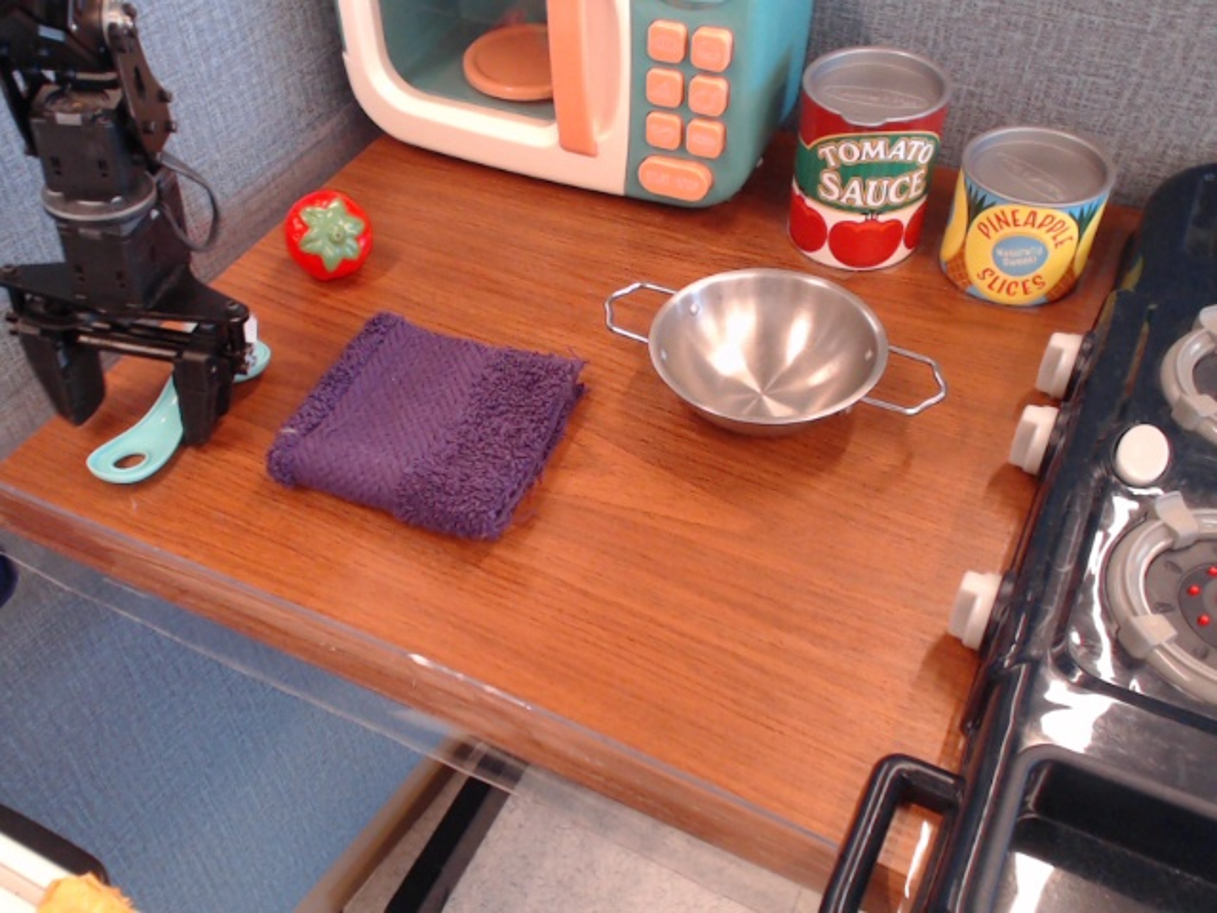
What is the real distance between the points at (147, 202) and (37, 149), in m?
0.04
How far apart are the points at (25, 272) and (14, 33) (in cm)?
13.9
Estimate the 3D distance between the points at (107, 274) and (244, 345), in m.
0.06
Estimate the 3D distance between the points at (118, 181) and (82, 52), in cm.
6.0
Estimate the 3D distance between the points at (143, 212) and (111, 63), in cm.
5.7
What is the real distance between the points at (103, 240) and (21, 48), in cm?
8.2
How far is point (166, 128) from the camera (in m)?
0.44
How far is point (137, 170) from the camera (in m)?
0.43
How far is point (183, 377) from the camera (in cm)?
46.3
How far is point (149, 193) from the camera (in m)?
0.43
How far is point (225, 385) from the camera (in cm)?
49.4
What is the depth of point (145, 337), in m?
0.47
